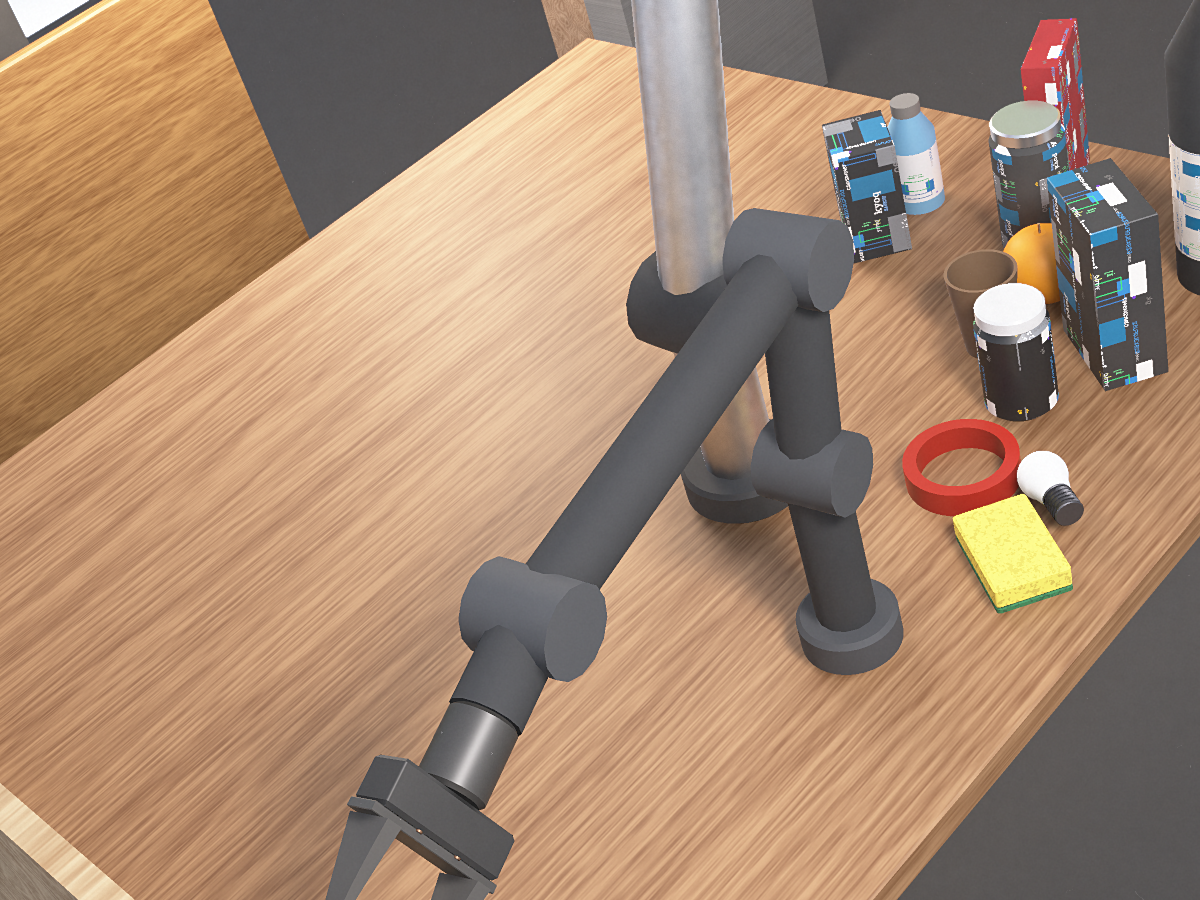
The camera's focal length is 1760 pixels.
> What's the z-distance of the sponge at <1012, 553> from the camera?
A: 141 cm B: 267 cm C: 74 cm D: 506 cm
A
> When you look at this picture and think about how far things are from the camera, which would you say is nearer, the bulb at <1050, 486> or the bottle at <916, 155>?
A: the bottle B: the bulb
B
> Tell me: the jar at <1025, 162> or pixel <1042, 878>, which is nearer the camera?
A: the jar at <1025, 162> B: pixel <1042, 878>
A
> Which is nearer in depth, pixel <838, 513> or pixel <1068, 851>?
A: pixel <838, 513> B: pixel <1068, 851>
A
